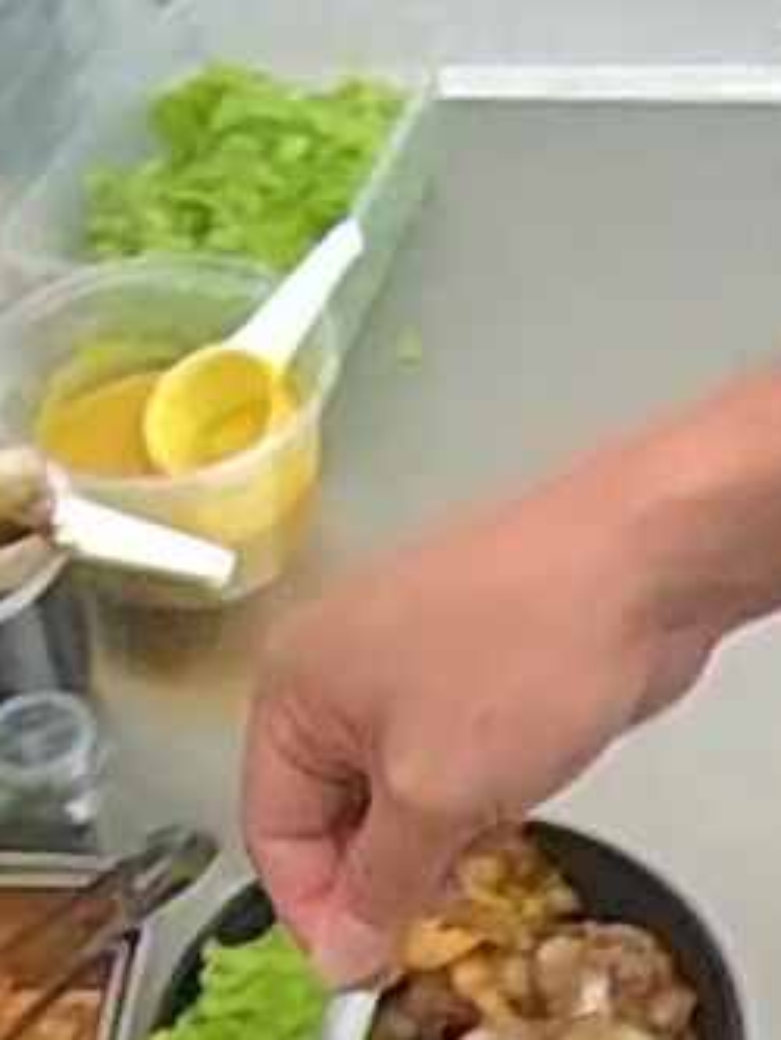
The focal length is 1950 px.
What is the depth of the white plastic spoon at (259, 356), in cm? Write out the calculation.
Edge pixels: (142, 437), (364, 247)
Actual span parallel to the image plane ≈ 12.3 cm
Span in the image = √((364 − 142)² + (437 − 247)²) = 292 px
Depth = focal length × actual span ÷ span in the image = 1950 × 12.3 ÷ 292 = 82.1 cm
